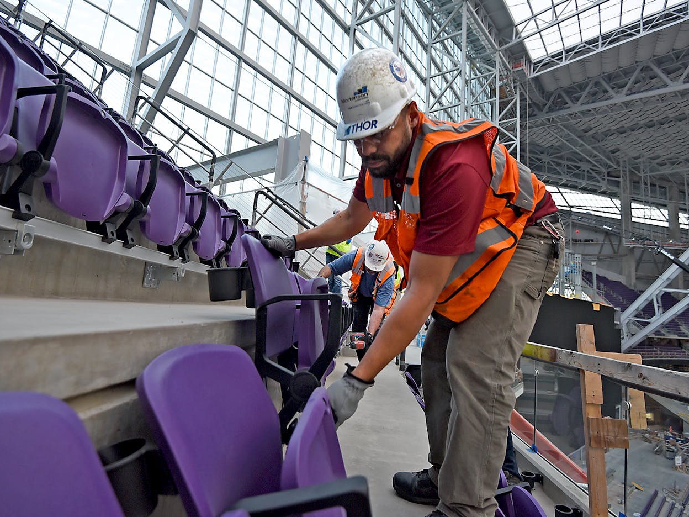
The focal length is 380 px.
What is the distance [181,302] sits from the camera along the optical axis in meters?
2.59

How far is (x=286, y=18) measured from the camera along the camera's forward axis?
10.8m

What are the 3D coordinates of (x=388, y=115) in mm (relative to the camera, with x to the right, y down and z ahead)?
(132, -424, 1137)

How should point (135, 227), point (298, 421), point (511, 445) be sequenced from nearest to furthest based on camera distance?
point (298, 421)
point (511, 445)
point (135, 227)

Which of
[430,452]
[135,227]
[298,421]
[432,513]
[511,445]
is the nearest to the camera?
[298,421]

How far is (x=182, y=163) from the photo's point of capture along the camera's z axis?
311 inches

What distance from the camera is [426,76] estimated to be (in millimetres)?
14637

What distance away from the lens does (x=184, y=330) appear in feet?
3.19

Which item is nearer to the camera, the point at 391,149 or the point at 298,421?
the point at 298,421

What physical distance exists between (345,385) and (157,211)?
1.73 meters

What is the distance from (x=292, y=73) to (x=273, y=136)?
2095 millimetres

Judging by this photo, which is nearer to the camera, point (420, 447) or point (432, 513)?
point (432, 513)

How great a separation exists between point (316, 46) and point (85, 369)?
1312 centimetres

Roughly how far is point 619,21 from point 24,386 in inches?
734

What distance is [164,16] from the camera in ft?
26.4

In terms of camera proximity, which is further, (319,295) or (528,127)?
(528,127)

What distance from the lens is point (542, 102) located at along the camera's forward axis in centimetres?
1846

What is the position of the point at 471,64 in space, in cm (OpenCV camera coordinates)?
(549, -838, 1652)

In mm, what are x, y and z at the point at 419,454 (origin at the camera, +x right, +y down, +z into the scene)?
(385, 997, 1950)

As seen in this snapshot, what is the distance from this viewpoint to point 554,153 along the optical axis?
23.4 meters

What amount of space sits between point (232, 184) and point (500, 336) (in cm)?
871

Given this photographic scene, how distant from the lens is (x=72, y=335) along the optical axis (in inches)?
24.0

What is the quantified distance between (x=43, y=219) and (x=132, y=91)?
17.5 feet
